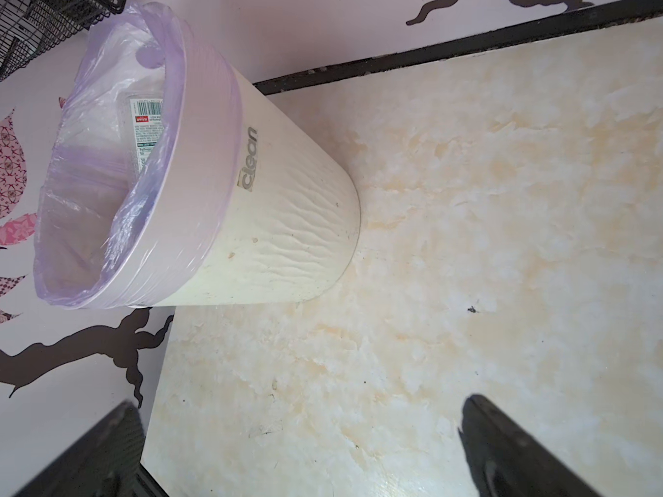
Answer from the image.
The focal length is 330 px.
### Report the depth value at the surface at (374, 13). Report lengths in millimeters.
441

### Report the depth value at the surface at (127, 221). Report lengths in millimeters.
205

### Report the depth value at the surface at (316, 28). Report lengths in millimeters.
482

### Report the depth value at the surface at (69, 264). Report lengths in millimeters.
308

